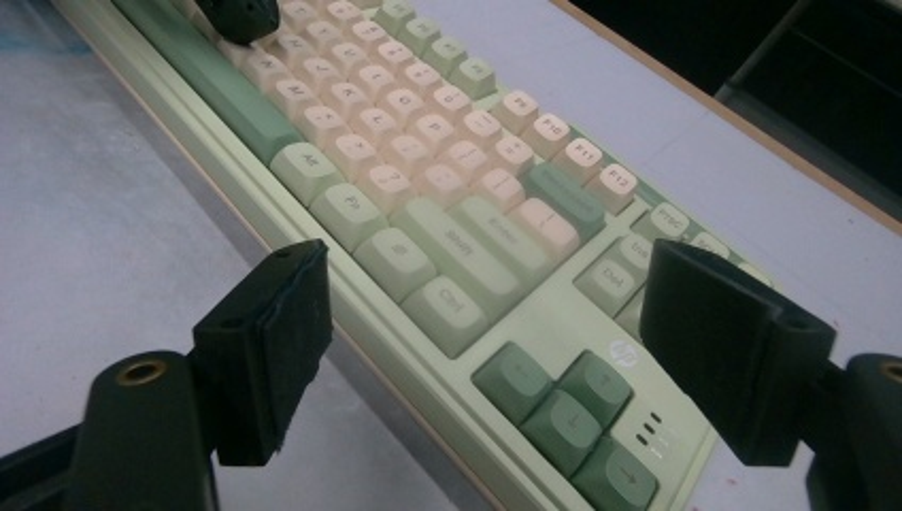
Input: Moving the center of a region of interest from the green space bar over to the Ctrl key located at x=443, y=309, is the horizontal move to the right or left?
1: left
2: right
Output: 2
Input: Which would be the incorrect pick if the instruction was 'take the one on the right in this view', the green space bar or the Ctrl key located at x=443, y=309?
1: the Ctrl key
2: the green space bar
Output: 2
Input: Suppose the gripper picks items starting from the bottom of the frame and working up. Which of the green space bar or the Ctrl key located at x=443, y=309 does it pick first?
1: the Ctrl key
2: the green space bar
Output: 1
